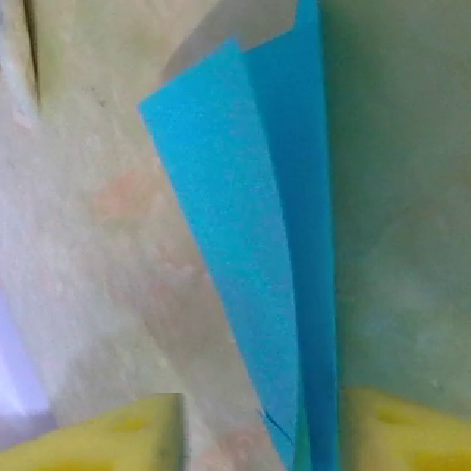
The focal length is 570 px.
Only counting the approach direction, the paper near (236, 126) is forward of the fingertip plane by 0.06 metres.
